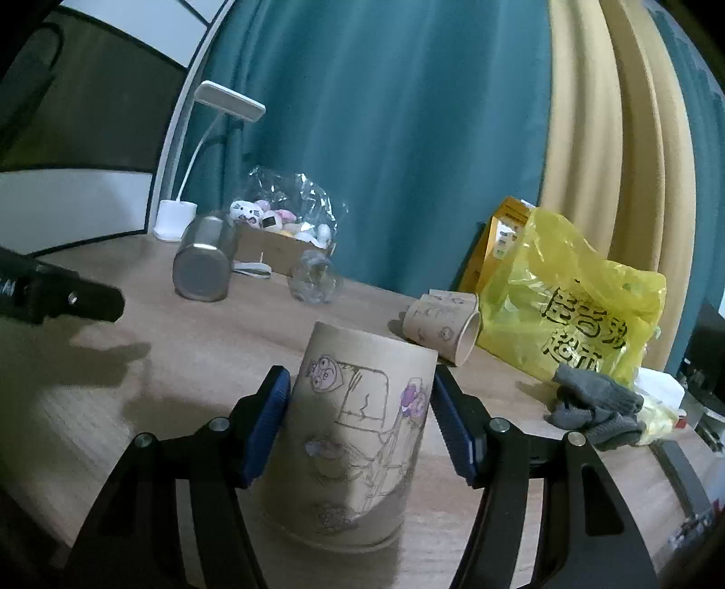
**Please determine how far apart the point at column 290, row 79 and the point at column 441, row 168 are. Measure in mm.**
374

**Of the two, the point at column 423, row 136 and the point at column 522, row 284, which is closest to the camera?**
point at column 522, row 284

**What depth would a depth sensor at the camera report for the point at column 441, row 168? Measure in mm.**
499

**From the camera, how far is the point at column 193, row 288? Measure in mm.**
267

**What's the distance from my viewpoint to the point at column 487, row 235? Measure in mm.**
477

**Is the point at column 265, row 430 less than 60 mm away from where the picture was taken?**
nope

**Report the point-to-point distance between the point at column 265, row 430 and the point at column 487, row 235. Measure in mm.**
505

